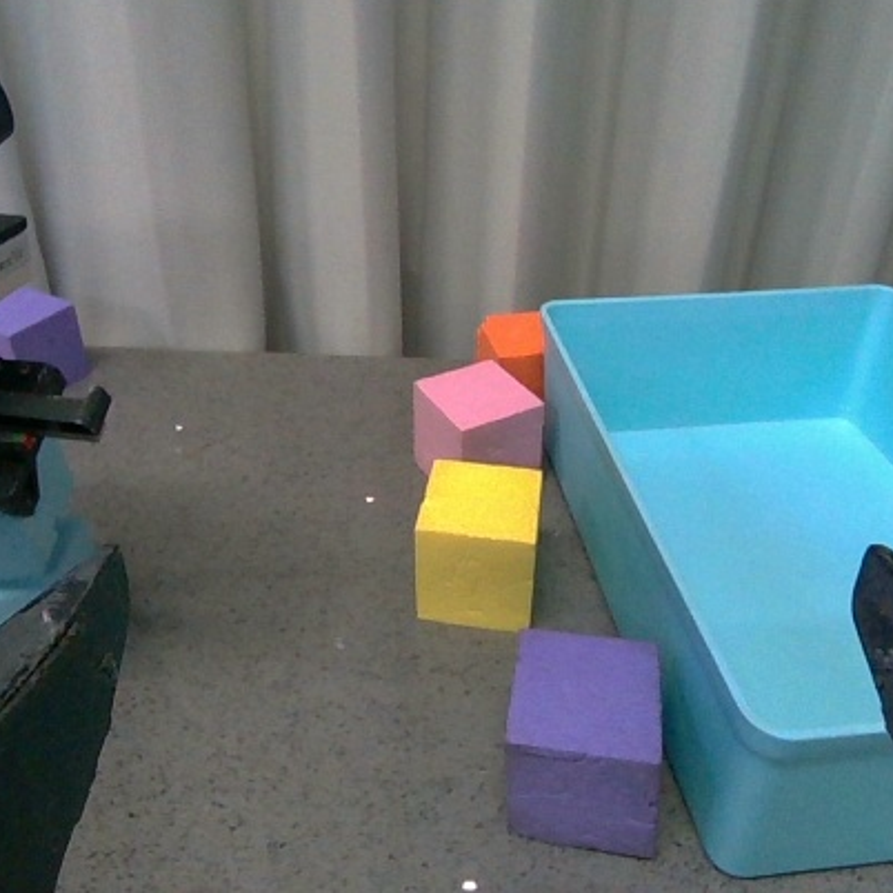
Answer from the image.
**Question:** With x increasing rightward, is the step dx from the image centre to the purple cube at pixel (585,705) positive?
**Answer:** yes

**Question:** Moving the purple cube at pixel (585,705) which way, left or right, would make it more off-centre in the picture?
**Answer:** right

